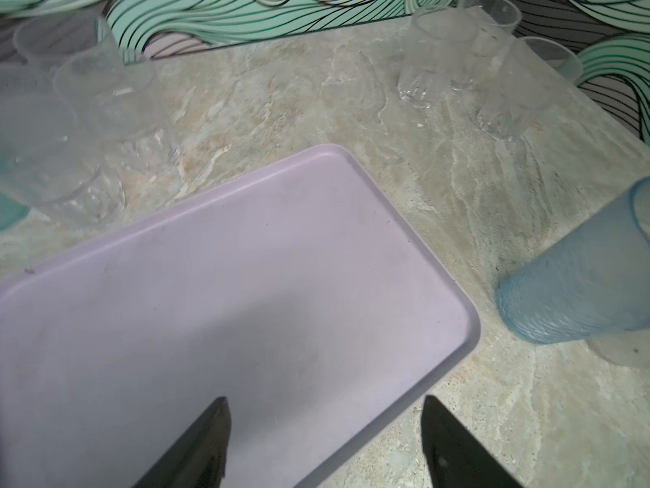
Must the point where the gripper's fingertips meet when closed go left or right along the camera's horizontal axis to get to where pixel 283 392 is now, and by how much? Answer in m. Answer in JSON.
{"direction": "left", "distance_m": 0.034}

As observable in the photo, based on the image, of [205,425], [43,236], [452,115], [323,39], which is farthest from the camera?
[323,39]

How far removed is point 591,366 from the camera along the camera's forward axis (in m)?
0.255

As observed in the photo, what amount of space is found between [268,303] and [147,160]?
21.8 cm

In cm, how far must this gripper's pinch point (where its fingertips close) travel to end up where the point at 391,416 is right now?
16.0

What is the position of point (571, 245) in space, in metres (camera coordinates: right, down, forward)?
(0.180, 0.001, 0.199)

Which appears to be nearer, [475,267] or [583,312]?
[583,312]

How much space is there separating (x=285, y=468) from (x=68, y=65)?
1.295 feet

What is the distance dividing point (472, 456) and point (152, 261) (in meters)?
0.290

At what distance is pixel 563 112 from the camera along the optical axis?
0.439 meters

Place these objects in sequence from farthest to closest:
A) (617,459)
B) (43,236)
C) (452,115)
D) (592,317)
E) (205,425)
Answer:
(452,115) → (43,236) → (617,459) → (592,317) → (205,425)

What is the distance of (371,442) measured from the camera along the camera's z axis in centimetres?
21.2

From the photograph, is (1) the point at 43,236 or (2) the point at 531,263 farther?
(1) the point at 43,236

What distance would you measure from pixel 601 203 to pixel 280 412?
1.473 ft

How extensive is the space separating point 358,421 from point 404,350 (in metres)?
0.068

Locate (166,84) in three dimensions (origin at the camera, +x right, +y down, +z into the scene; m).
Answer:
(-0.225, -0.210, 0.394)

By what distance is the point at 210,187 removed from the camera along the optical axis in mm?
316

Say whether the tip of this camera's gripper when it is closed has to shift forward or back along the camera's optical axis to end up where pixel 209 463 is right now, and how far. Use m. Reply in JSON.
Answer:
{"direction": "back", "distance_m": 0.018}

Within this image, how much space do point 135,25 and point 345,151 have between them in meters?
0.371

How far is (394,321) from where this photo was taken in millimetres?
258

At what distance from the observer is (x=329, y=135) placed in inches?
14.64

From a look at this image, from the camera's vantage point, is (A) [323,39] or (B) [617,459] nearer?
(B) [617,459]

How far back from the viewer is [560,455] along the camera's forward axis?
219 millimetres

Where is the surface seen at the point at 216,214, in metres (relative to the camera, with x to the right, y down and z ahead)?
(-0.117, -0.029, 0.298)

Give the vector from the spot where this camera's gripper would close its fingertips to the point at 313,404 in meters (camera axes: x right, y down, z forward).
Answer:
(-0.009, 0.070, 0.128)

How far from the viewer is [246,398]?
0.719 ft

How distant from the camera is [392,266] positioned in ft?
0.929
